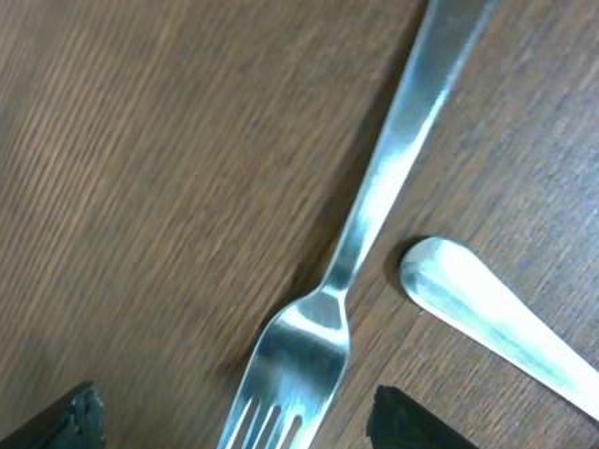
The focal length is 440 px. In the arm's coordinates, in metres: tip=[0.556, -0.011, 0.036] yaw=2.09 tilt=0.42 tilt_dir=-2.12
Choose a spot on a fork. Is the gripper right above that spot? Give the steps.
Fork: at (295, 373)
Where the gripper would land: (261, 352)
Error right in the image ~ 0.011 m
Error up in the image ~ -0.005 m
Image right, in the arm's axes = (cos(yaw), sin(yaw)) = (cos(2.09), sin(2.09)) = (-0.496, 0.868)
Image up, in the arm's axes = (-sin(yaw), cos(yaw)) = (-0.868, -0.496)
Move = error right * image right + error up * image up = 0.011 * (-0.496, 0.868) + (-0.005) * (-0.868, -0.496) = (-0.001, 0.012) m
Target = tip + move = (0.556, -0.011) + (-0.001, 0.012) = (0.555, 0.001) m
Length of the move = sqrt((-0.001)**2 + 0.012**2) = 0.012 m
Lined up (within 0.02 m)? 0.012 < 0.02, so yes
